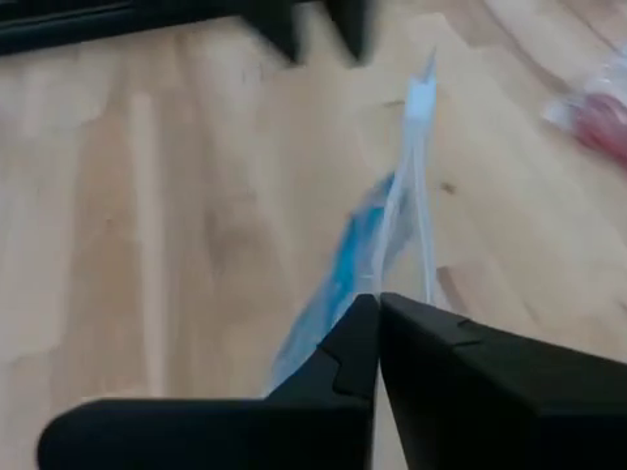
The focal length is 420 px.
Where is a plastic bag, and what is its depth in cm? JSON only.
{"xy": [397, 268], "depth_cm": 27.1}
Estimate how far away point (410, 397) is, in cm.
7.7
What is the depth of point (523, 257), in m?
0.272
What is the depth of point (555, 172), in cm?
31.1
